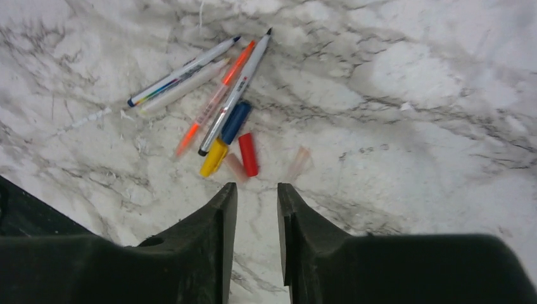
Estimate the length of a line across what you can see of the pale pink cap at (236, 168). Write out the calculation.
True size ≈ 3.2 cm
Edges: (227, 155), (246, 181)
Apparent size = √((246 - 227)² + (181 - 155)²) = 32 px
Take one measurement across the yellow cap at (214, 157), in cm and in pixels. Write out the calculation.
True size ≈ 4.2 cm
Edges: (205, 177), (223, 141)
Apparent size = √((223 - 205)² + (177 - 141)²) = 40 px
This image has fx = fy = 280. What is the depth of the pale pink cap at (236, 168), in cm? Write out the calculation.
Depth = focal length · true size / apparent size = 280 · 3.2 / 32 = 28.0 cm
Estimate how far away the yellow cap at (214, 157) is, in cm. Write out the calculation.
Depth = focal length · true size / apparent size = 280 · 4.2 / 40 = 29.4 cm
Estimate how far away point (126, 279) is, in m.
0.039
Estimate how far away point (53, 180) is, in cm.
34.8
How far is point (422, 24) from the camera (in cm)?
20.4
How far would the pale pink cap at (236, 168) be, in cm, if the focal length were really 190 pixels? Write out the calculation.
Depth = focal length · true size / apparent size = 190 · 3.2 / 32 = 19.0 cm
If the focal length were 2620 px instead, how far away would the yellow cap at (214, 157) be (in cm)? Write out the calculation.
Depth = focal length · true size / apparent size = 2620 · 4.2 / 40 = 275.1 cm
